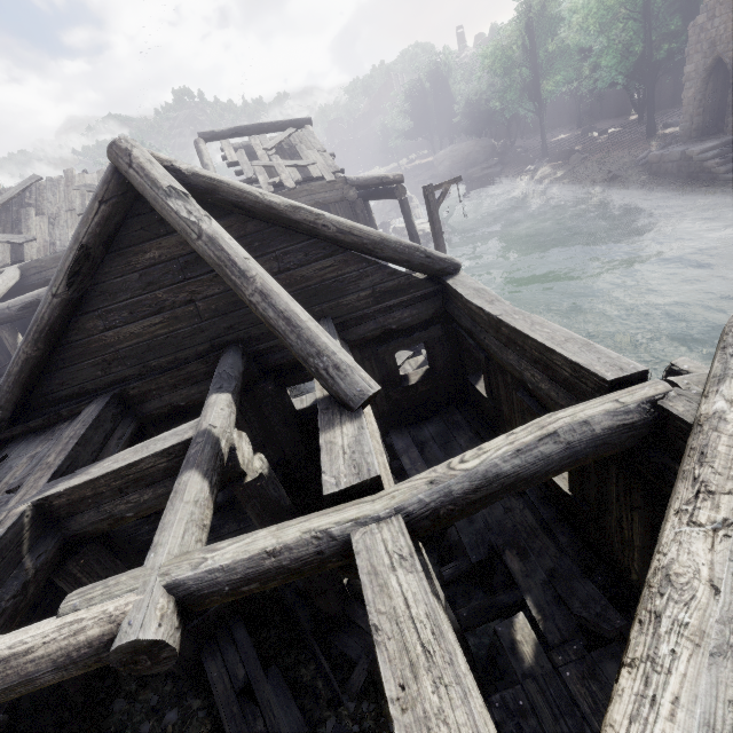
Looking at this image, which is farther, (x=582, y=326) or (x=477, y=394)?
(x=582, y=326)

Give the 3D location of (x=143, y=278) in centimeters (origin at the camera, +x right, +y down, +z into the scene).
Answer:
(-352, -138, 579)

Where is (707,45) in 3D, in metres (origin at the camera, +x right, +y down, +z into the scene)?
(18.46, -17.41, 19.86)

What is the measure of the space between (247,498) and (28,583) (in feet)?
7.52

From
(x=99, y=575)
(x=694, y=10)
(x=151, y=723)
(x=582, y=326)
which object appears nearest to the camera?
(x=99, y=575)

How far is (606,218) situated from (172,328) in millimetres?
24769

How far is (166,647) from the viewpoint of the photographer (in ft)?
7.97

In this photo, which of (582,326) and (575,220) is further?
(575,220)

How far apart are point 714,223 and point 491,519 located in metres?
20.2

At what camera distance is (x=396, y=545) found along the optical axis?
244cm

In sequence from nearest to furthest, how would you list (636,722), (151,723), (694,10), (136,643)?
(636,722)
(136,643)
(151,723)
(694,10)

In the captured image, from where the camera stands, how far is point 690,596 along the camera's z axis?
1.46m

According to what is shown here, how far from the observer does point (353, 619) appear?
639cm

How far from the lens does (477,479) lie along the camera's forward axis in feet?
8.75

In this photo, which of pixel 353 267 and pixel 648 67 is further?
pixel 648 67

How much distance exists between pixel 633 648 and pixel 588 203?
29.2 meters

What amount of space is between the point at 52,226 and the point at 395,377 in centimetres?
1429

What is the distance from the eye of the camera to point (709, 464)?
6.18 ft

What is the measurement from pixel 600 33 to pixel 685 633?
37.4 metres

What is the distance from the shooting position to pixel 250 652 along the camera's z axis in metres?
6.02

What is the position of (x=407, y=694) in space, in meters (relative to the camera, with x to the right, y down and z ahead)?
(0.20, 1.58, 1.77)

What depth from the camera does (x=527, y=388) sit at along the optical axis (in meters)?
4.69

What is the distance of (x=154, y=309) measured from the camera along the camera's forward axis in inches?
237
